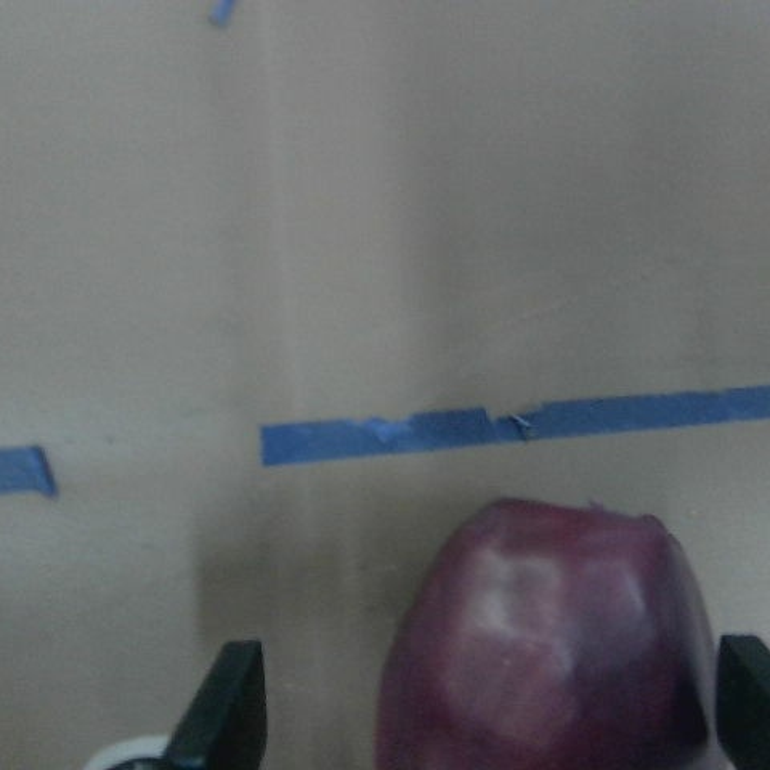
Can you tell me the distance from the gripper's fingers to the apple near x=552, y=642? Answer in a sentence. The separation between the fingertips and the apple near x=552, y=642 measures 15 millimetres.
